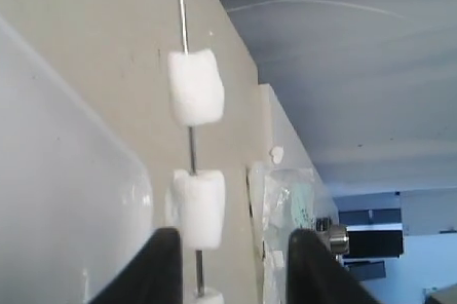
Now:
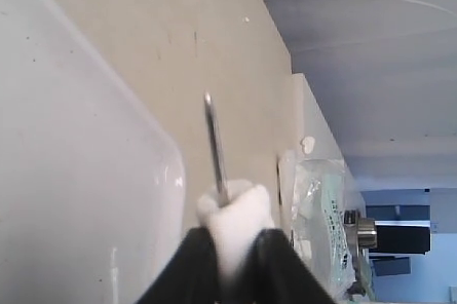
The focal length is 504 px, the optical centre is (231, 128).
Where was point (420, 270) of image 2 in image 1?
[395, 273]
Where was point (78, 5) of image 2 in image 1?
[38, 30]
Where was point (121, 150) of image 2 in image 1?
[87, 171]
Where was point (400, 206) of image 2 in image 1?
[372, 211]
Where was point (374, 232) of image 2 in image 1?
[346, 238]
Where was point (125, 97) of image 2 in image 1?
[89, 118]
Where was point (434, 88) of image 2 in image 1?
[397, 95]
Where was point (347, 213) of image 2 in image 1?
[318, 220]
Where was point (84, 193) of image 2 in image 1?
[50, 217]
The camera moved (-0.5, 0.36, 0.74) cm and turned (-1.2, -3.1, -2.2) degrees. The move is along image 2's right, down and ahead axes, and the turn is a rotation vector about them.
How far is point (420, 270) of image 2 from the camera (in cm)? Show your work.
In image 1: (395, 273)
Lens distortion: small
Without the rotation = (395, 273) rotated by (1.2, 3.1, 2.2) degrees = (419, 271)
Parallax in x = 419 − 420 = -1 px, too small to triangulate
Depth ≈ 427.0 cm
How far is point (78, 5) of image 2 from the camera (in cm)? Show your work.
In image 1: (38, 30)
Lens distortion: small
Without the rotation = (38, 30) rotated by (1.2, 3.1, 2.2) degrees = (72, 14)
Parallax in y = 14 − 5 = 9 px, too small to triangulate
Depth ≈ 27.2 cm
